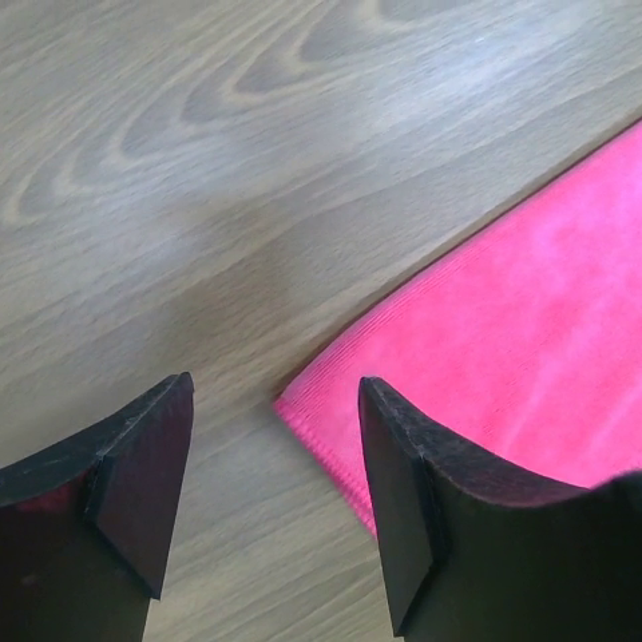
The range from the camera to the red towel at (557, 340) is 23.0 centimetres.
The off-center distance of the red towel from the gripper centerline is 12.2 centimetres right.
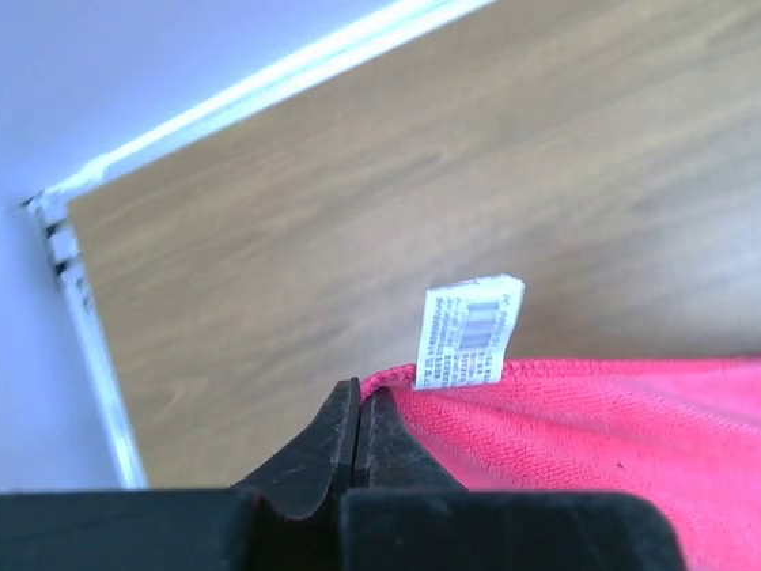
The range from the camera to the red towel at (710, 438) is 26.2 centimetres.
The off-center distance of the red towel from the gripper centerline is 16.7 centimetres right.
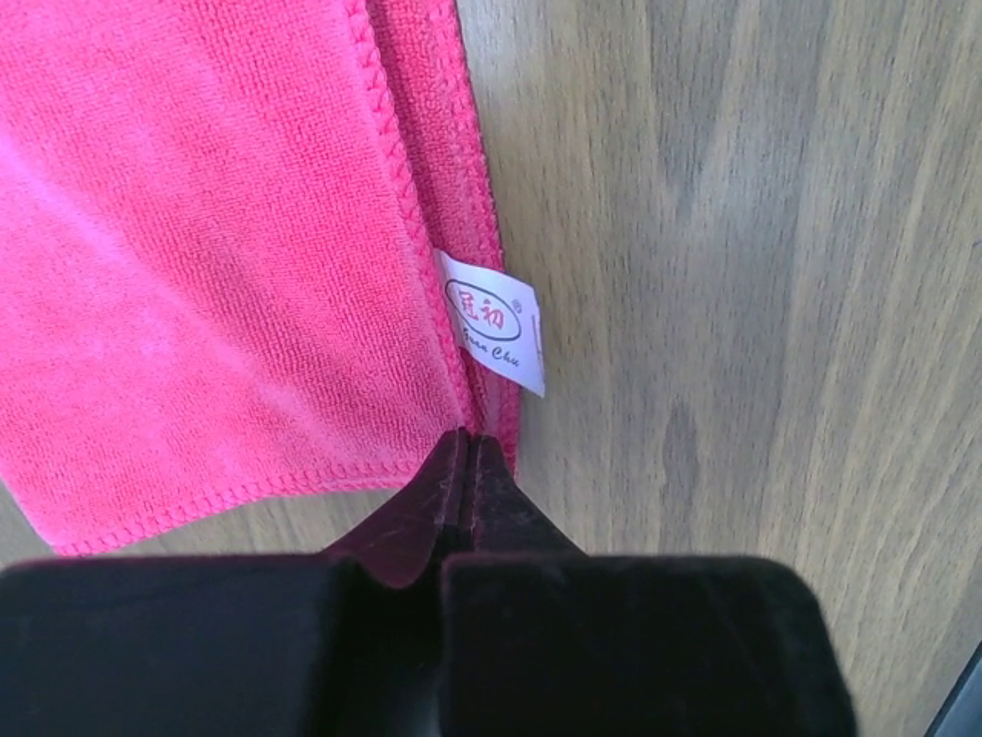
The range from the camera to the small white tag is 12.4 centimetres.
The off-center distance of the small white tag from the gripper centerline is 0.5 centimetres right.
